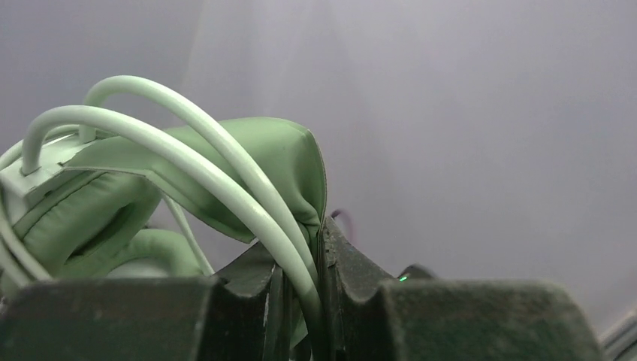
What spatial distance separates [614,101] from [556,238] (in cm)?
24.6

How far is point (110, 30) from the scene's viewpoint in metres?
0.584

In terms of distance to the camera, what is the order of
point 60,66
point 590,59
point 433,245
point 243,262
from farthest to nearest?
point 433,245, point 60,66, point 590,59, point 243,262

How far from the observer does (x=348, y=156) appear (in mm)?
673

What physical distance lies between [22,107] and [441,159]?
72.7 centimetres

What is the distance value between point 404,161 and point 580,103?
0.291 metres

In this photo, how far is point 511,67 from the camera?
524 mm

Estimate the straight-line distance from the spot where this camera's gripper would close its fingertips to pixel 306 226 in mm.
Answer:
30

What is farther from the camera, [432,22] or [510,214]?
[510,214]

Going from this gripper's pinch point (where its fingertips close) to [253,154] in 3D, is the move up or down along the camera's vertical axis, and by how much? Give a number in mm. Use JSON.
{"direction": "up", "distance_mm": 28}

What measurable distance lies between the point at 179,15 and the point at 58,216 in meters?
0.619

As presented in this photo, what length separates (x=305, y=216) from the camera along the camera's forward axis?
0.117 m

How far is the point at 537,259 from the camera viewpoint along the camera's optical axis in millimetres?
613

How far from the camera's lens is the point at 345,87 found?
24.64 inches

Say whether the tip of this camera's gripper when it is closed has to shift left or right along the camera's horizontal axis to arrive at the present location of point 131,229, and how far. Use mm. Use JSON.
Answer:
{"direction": "left", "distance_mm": 115}

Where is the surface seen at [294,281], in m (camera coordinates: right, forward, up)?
(-0.005, 0.096, -0.029)

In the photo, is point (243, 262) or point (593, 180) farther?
point (593, 180)

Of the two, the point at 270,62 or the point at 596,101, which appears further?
the point at 270,62

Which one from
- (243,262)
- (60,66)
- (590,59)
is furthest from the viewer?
(60,66)

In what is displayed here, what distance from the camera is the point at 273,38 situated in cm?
64.2

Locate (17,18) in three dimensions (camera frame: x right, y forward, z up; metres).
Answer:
(-0.458, 0.499, 0.256)

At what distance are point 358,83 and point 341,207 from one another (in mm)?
261

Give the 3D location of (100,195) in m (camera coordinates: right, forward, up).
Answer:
(-0.122, 0.184, -0.007)

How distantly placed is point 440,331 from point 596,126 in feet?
2.193

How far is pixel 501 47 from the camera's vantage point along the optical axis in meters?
0.519

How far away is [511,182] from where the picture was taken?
0.586 meters

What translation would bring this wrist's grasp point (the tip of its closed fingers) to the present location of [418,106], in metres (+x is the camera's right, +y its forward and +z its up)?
(0.195, 0.442, 0.159)
